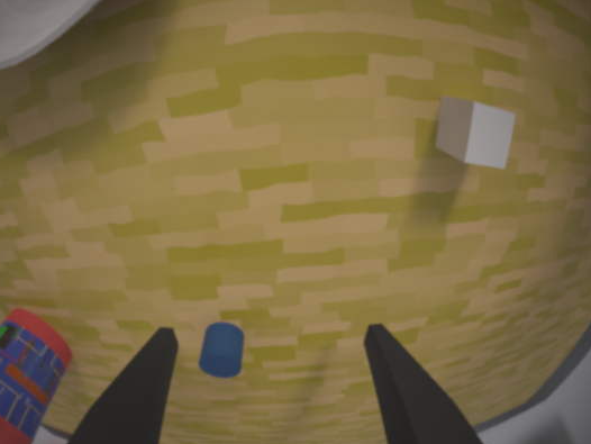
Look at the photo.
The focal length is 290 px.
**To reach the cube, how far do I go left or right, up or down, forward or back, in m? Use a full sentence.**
Relative to the jaws and in their own frame, the cube is 0.070 m to the right, 0.089 m up and 0.002 m forward.

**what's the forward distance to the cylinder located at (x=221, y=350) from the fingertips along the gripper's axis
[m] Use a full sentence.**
The forward offset of the cylinder located at (x=221, y=350) from the gripper's fingertips along the gripper's axis is 0.009 m.

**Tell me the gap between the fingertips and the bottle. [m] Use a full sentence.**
The gap between the jaw tips and the bottle is about 0.177 m.

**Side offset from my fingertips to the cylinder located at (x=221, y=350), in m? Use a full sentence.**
Taken left-right from the claw, the cylinder located at (x=221, y=350) is located 0.024 m to the left.

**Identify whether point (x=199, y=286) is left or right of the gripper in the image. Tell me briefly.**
Relative to my fingers, point (x=199, y=286) is on my left.

